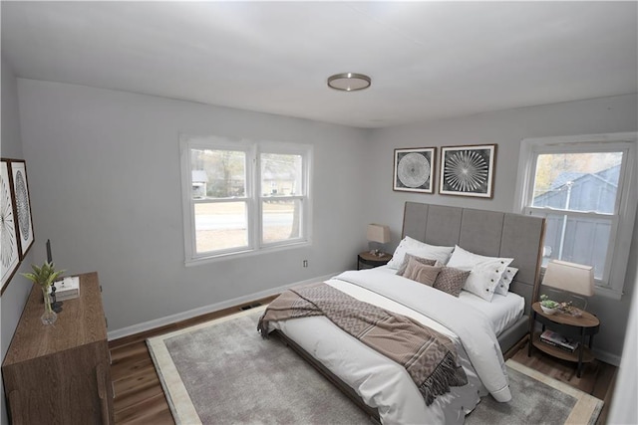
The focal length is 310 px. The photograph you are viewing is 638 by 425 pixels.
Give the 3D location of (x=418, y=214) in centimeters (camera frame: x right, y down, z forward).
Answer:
(136, 3, 422)

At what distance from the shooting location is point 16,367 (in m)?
1.51

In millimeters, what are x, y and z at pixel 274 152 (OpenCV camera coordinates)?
(-581, -783, 4023)

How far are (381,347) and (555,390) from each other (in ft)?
5.12

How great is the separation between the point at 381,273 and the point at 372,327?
1186 millimetres

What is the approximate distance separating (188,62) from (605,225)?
380cm

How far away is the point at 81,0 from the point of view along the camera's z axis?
4.48 ft

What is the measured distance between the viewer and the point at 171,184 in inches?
129

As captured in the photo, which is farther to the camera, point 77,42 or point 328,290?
point 328,290

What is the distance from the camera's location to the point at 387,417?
6.15 ft

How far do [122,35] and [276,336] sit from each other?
9.03 feet

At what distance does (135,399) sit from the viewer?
2.33m

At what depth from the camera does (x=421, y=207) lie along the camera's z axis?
165 inches

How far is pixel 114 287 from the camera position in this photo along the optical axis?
3033 millimetres

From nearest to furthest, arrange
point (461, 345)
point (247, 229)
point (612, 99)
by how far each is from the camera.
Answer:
point (461, 345) < point (612, 99) < point (247, 229)

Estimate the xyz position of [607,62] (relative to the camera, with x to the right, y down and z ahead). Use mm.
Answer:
(1834, -956, 1953)

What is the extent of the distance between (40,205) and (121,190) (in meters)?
0.60

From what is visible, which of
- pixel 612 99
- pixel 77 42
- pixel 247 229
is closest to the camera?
pixel 77 42

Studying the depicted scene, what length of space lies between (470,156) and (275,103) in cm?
240

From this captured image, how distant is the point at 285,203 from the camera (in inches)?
169

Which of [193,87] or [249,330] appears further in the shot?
[249,330]

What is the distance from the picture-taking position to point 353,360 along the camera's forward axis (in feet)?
7.13

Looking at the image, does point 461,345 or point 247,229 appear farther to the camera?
point 247,229
